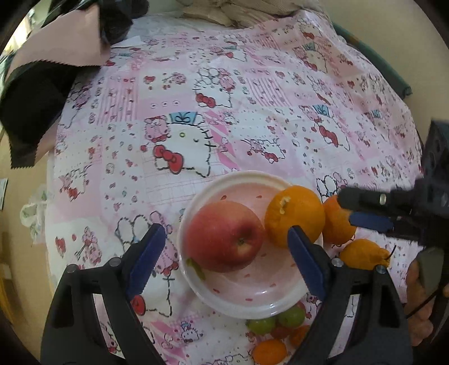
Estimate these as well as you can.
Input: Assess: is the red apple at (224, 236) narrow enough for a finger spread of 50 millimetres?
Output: no
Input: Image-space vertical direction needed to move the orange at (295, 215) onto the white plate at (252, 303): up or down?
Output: down
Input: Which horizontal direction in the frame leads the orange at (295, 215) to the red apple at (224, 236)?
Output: left
